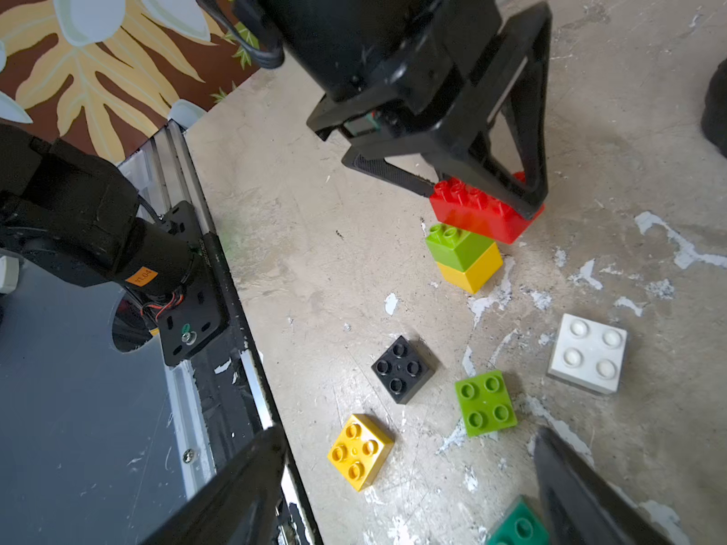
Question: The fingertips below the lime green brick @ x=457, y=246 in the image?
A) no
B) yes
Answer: B

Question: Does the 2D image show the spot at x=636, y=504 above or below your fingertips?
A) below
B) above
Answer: A

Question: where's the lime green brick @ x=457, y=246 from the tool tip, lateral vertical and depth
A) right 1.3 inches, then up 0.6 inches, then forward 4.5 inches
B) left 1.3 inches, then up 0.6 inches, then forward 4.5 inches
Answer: A

